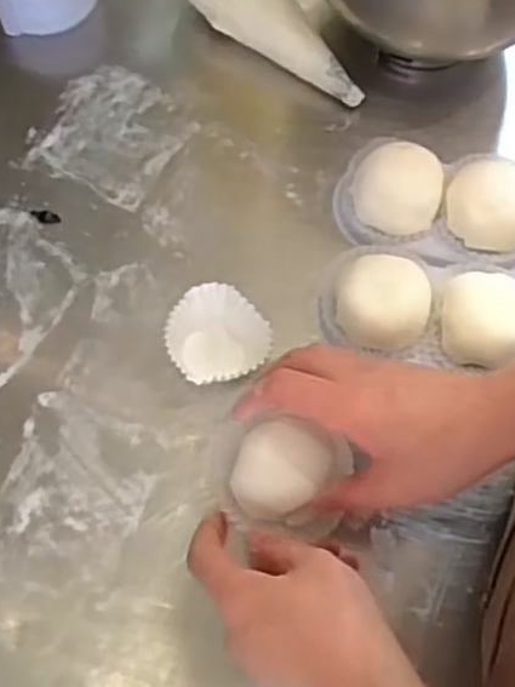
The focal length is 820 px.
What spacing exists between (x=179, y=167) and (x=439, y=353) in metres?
0.237

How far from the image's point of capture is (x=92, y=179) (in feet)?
2.002

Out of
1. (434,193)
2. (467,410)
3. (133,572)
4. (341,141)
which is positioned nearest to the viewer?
(467,410)

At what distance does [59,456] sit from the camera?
529 mm

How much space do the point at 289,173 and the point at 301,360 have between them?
0.205 metres

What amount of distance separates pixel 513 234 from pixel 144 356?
10.42 inches

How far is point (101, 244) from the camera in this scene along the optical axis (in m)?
0.589

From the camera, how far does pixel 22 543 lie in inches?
19.91

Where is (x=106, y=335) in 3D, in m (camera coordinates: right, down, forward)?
(-0.102, -0.006, 0.561)

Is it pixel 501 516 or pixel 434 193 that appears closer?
pixel 501 516

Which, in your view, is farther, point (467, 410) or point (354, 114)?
point (354, 114)

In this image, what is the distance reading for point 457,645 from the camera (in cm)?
48.4

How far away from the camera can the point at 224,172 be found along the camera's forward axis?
61.2cm

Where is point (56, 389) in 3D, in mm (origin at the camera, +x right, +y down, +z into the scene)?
(-131, 30, 548)

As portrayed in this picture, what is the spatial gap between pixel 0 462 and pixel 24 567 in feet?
0.223

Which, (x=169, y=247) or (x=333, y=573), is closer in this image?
(x=333, y=573)

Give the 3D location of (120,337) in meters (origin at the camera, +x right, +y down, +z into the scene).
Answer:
(-0.092, -0.005, 0.560)

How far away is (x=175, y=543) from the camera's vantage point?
50.2 centimetres

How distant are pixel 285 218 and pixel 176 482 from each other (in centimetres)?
20.6

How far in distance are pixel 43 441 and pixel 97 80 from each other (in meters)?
0.292

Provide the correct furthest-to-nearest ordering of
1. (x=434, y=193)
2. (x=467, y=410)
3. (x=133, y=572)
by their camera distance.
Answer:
(x=434, y=193), (x=133, y=572), (x=467, y=410)

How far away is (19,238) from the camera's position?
59.0 cm

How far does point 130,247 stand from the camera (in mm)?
587
